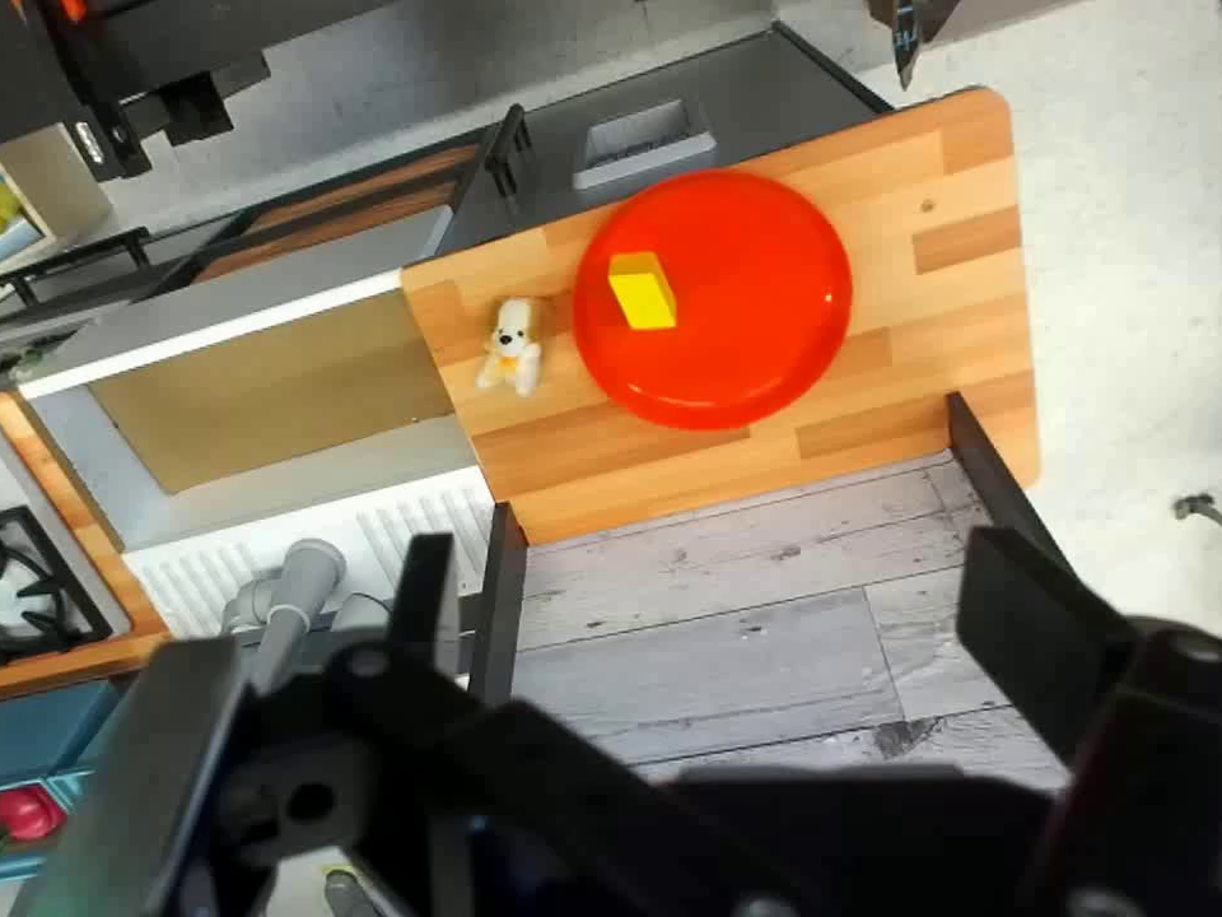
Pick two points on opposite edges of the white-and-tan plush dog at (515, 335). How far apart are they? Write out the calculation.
Actual span ≈ 5.9 cm
Opposite edges: (506, 382), (524, 298)
Apparent span = √((524 - 506)² + (382 - 298)²) = 86 px
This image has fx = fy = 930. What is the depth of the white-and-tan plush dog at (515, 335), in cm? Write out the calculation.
Distance from the camera = focal length · actual span / apparent span = 930 · 5.9 / 86 = 63.8 cm
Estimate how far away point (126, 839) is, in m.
0.082
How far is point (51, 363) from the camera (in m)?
0.777
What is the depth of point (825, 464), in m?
0.690
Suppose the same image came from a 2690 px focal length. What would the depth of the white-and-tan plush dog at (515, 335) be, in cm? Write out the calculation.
Distance from the camera = focal length · actual span / apparent span = 2690 · 5.9 / 86 = 184.5 cm
